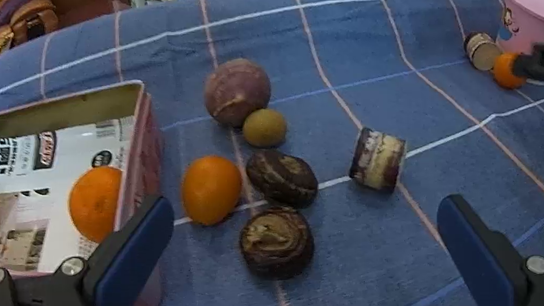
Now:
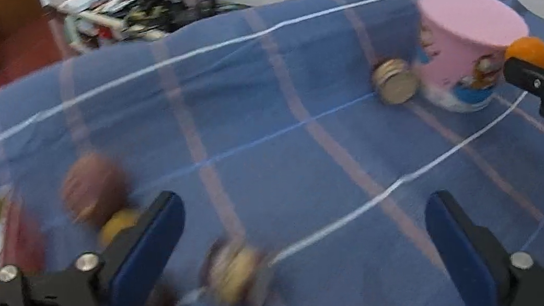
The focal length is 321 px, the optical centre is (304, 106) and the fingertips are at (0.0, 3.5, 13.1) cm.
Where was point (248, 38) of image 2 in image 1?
[369, 0]
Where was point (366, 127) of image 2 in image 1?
[463, 81]
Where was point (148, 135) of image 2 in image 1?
[280, 62]
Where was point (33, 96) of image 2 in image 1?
[166, 17]
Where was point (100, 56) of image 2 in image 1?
out of view
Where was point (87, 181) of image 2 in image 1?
[235, 79]
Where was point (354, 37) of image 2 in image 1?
[451, 13]
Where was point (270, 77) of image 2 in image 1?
[387, 33]
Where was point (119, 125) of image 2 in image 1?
[252, 50]
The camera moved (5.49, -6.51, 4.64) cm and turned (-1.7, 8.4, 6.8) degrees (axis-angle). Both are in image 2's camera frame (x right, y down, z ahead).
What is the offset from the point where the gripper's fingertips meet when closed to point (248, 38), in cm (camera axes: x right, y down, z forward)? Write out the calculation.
In image 1: (369, 0)
Lens distortion: too large to triangulate
Depth by eye ≈ 26.6 cm
Right of the camera ≈ -4.7 cm
Down from the camera ≈ -5.8 cm
From the fingertips = (right, down, depth) - fingertips = (-4.7, -5.8, 26.6) - (0.0, 3.5, 13.1) = (-4.7, -9.3, 13.5) cm
Would the fingertips close on that exact spot? no
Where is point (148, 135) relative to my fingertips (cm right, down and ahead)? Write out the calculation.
In image 1: (280, 62)
Lens distortion: too large to triangulate
Depth by eye ≈ 22.9 cm
Right of the camera ≈ -12.2 cm
Down from the camera ≈ 2.2 cm
From the fingertips = (right, down, depth) - fingertips = (-12.2, 2.2, 22.9) - (0.0, 3.5, 13.1) = (-12.2, -1.3, 9.8) cm
Would the fingertips close on that exact spot? no
